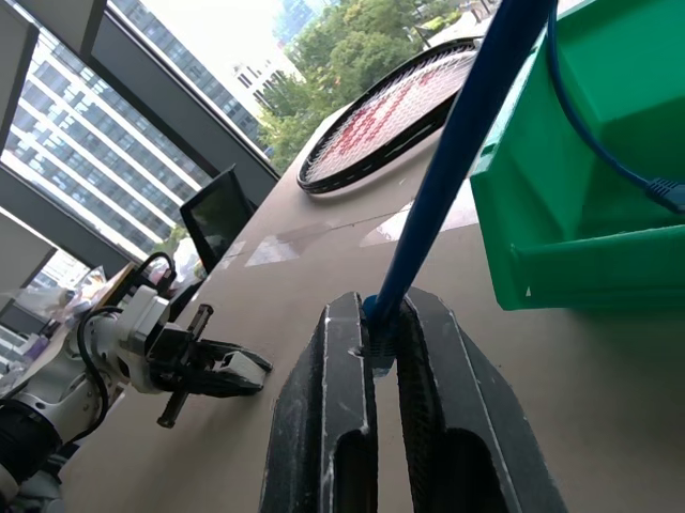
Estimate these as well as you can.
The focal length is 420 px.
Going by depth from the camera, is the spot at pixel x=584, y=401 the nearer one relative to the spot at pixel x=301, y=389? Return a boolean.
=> False
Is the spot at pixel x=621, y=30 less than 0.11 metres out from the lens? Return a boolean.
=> False
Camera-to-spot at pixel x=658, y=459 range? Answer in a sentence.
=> From the viewpoint of this photo, the spot at pixel x=658, y=459 is 0.141 metres away.
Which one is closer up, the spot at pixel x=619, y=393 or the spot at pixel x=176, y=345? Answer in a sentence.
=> In this photo, of the spot at pixel x=619, y=393 and the spot at pixel x=176, y=345, the one closer to the camera is the spot at pixel x=619, y=393.
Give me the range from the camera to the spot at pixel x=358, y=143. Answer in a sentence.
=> The depth of the spot at pixel x=358, y=143 is 0.602 metres.
